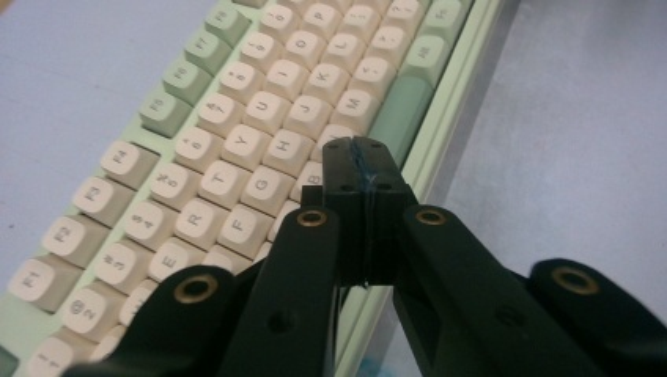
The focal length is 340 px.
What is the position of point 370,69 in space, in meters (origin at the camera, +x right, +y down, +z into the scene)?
(0.016, -0.053, 0.150)

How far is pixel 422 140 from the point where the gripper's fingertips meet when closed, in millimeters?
49

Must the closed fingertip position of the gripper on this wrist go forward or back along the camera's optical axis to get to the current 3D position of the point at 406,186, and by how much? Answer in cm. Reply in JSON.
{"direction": "back", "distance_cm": 2.0}

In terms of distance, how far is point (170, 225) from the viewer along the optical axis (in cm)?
13.9

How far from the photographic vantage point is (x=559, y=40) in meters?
0.172

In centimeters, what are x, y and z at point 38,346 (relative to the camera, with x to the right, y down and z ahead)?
(-11.4, 6.1, 13.1)

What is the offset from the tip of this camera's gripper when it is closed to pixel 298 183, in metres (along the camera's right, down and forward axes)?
(-0.019, 0.002, 0.028)

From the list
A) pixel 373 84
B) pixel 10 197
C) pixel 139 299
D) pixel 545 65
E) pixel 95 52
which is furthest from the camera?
pixel 95 52

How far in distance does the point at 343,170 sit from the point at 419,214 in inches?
1.02

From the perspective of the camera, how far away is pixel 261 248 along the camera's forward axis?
130 mm

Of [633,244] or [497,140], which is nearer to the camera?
[633,244]

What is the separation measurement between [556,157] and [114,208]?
0.192 m

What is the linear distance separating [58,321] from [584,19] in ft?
0.911

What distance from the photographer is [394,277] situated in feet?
0.290

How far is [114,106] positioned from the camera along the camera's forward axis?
21.7 cm

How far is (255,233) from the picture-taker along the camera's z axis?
131mm

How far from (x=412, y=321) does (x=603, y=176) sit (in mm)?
121

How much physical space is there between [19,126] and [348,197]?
261 mm

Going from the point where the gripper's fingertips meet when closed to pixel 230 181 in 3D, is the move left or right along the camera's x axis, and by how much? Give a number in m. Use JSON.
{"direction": "left", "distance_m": 0.047}

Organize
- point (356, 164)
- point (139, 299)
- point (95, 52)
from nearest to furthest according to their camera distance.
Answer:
point (356, 164)
point (139, 299)
point (95, 52)

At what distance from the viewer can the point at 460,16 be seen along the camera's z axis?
0.518 feet

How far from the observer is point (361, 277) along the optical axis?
8.9 cm

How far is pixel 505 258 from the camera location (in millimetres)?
137

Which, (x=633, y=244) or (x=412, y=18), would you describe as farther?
(x=412, y=18)

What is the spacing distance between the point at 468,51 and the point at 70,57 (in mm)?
272

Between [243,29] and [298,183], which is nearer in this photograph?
[298,183]

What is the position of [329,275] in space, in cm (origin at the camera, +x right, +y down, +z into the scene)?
(-0.1, 1.6, 6.1)
